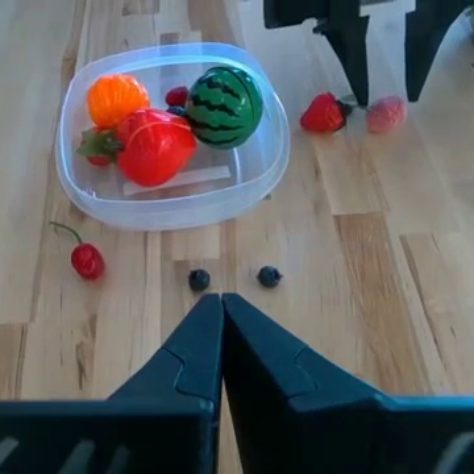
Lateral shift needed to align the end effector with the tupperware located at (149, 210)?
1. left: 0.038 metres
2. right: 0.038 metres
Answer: 1.
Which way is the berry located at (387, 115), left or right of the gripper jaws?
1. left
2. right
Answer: 2.
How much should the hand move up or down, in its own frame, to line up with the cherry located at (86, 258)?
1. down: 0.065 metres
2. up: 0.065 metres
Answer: 1.
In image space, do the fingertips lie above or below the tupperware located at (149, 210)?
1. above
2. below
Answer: 2.
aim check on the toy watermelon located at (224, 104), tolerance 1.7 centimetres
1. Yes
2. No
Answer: 2.
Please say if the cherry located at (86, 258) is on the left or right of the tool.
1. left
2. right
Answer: 1.
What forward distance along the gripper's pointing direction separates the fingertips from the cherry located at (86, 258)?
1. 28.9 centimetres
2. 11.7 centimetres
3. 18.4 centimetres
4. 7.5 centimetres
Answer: 3.
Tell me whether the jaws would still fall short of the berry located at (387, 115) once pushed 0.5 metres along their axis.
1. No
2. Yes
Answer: 1.
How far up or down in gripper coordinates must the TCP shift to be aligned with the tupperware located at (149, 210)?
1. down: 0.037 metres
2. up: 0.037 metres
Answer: 1.
